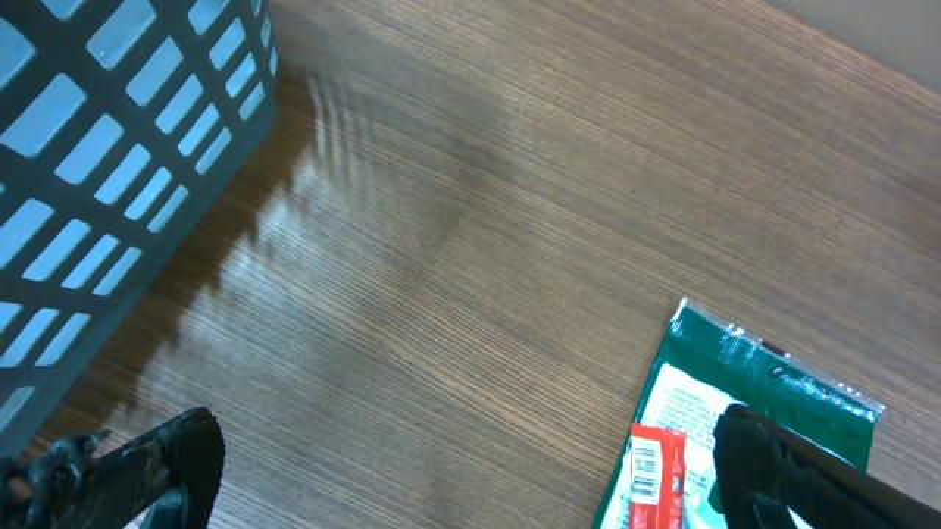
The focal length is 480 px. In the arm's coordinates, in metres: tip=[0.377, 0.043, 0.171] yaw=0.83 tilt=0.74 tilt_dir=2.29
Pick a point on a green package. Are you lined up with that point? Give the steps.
Green package: pixel (721, 368)
Spot straight below the gripper: (434, 414)
Gap right in the image: about 0.176 m
Gap up in the image: about 0.028 m
Image right, in the arm's axes = (cos(yaw), sin(yaw)) = (cos(0.83), sin(0.83)) = (0.675, 0.738)
Image up, in the arm's axes = (-sin(yaw), cos(yaw)) = (-0.738, 0.675)
Move = gap right * image right + gap up * image up = 0.176 * (0.675, 0.738) + 0.028 * (-0.738, 0.675) = (0.098, 0.149) m
Target = tip + move = (0.377, 0.043) + (0.098, 0.149) = (0.475, 0.192) m
Distance to move = sqrt(0.098^2 + 0.149^2) = 0.178 m
Lined up (within 0.02 m)? 0.178 >= 0.02, so no
